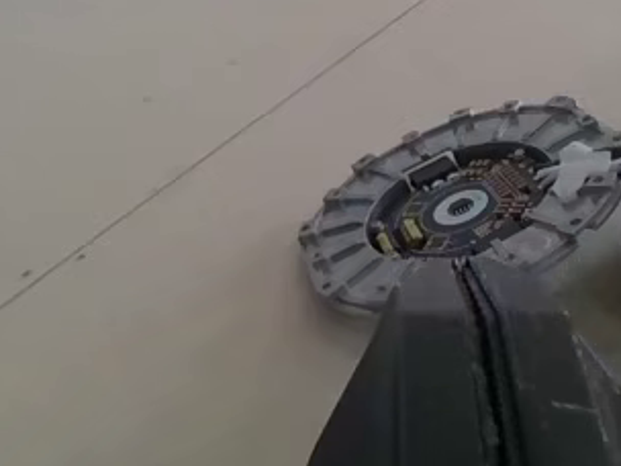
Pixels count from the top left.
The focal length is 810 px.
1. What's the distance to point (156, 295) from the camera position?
The depth is 0.229 meters.
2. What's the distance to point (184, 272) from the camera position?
The depth is 0.235 meters.
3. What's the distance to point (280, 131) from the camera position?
The depth is 0.293 meters.
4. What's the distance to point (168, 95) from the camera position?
The depth is 0.334 meters.
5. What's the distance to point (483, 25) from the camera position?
The depth is 0.340 meters.
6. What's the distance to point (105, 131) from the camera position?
The depth is 0.317 meters.
